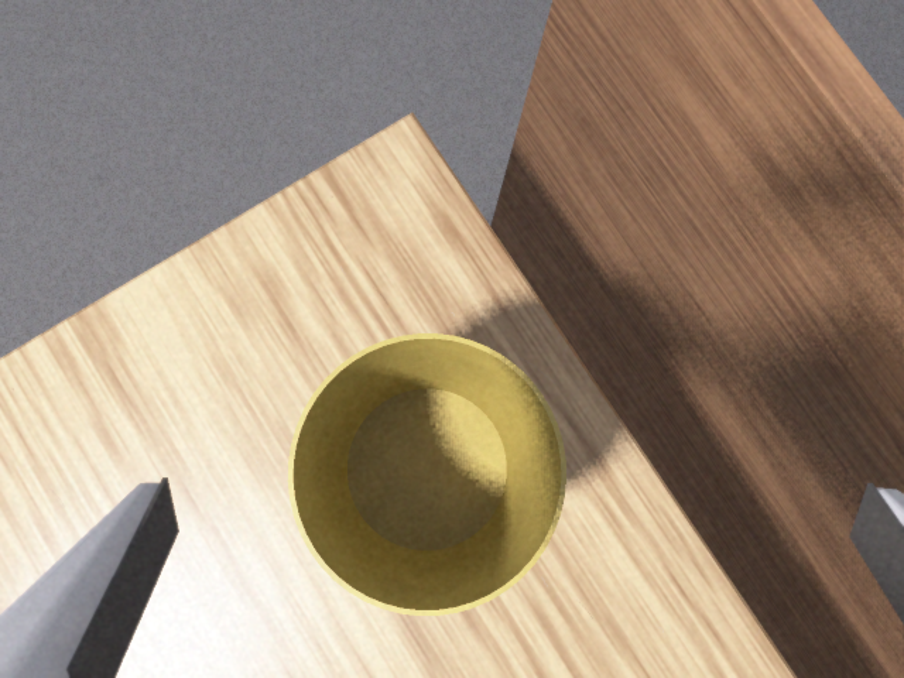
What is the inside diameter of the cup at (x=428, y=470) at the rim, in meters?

0.09

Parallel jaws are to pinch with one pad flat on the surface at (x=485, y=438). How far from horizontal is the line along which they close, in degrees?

90

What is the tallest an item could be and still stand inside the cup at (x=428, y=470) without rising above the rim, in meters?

0.13

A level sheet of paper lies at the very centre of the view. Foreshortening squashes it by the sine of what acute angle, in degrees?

81

